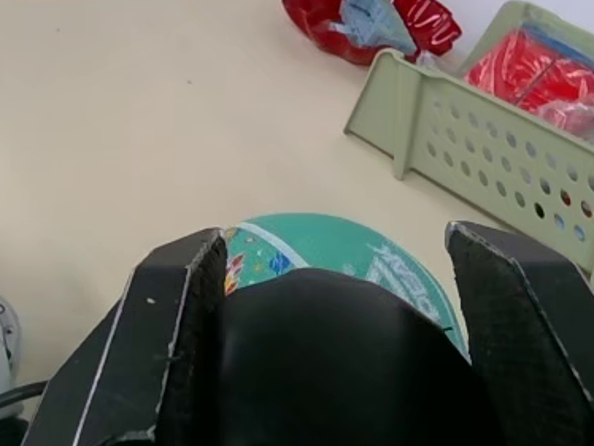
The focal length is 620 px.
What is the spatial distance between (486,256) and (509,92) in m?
0.63

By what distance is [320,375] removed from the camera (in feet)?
0.24

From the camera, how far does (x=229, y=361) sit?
2.96 inches

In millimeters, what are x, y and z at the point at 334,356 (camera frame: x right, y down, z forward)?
(4, 16, 76)

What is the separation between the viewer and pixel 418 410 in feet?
0.24

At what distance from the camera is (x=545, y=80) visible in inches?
25.44

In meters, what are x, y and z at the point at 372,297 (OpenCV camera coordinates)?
(0.010, 0.010, 0.087)

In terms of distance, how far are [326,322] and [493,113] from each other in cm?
49.0

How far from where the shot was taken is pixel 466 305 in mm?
93

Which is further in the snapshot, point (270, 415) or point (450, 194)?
point (450, 194)

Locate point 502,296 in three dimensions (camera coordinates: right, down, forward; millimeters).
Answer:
(25, 9, 77)

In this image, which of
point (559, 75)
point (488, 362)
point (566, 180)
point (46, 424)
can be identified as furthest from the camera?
point (559, 75)

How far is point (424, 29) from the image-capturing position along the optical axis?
824 mm

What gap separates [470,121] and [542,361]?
50.5 cm

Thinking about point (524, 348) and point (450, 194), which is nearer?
point (524, 348)

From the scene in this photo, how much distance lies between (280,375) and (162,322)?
16 mm

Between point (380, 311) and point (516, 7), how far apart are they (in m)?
0.72

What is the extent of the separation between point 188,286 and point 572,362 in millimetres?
42

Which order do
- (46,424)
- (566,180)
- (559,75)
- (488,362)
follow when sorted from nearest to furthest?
(46,424) → (488,362) → (566,180) → (559,75)

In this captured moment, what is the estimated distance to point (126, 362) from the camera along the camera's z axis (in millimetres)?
63

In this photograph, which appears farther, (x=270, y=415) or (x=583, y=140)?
(x=583, y=140)

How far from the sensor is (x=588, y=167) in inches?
19.59

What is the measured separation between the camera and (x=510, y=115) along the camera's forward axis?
52.2 cm
